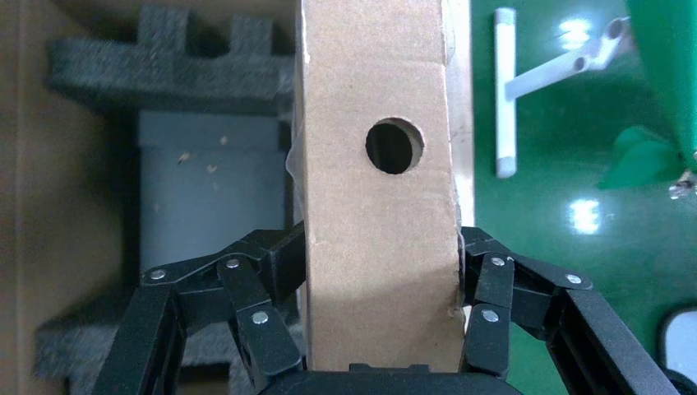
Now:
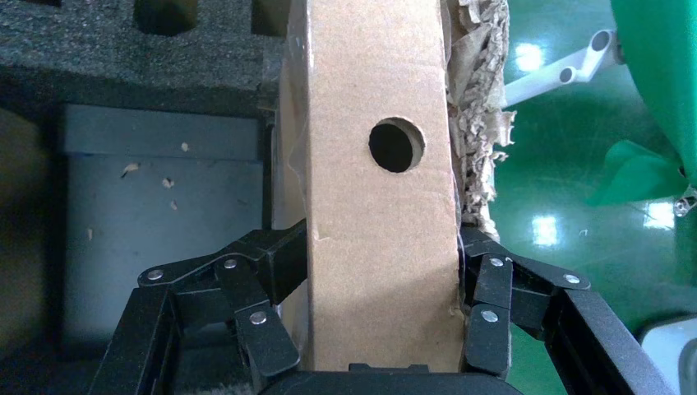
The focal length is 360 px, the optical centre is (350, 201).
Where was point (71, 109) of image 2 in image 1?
[143, 113]
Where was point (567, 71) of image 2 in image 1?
[581, 60]
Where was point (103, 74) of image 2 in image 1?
[165, 90]
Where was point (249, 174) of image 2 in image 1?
[274, 162]
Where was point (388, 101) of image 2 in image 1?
moved
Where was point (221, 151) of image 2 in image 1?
[251, 144]
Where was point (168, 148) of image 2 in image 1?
[211, 142]
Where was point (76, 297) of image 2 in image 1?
[147, 255]
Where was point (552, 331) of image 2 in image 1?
on the gripper
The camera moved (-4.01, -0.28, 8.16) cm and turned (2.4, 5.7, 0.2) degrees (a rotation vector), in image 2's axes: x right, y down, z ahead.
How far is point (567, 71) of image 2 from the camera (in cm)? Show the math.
Match in image 1: (581, 60)
Lens distortion: small
Without the rotation = (581, 60) rotated by (-2.4, -5.7, -0.2) degrees = (530, 84)
Parallax in x = 530 − 567 = -37 px
Pixels from centre = 530 − 350 = 180 px
Depth = (focal length × move right − pixels from centre × move ahead) ÷ parallax = (360 × (-4.01) − 180 × 8.16) ÷ (-37) = (-1443.6 − 1468.8) ÷ (-37) = -2912.4 ÷ (-37) = 78.7 cm
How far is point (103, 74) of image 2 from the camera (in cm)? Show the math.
Match in image 1: (165, 90)
Lens distortion: small
Without the rotation = (165, 90) rotated by (-2.4, -5.7, -0.2) degrees = (119, 101)
Parallax in y = 101 − 74 = 27 px
Pixels from centre = 101 − 201 = -100 px
Depth = (focal length × move down − pixels from centre × move ahead) ÷ parallax = (360 × (-0.28) − (-100) × 8.16) ÷ 27 = (-100.8 − (-816)) ÷ 27 = 715.2 ÷ 27 = 26.5 cm
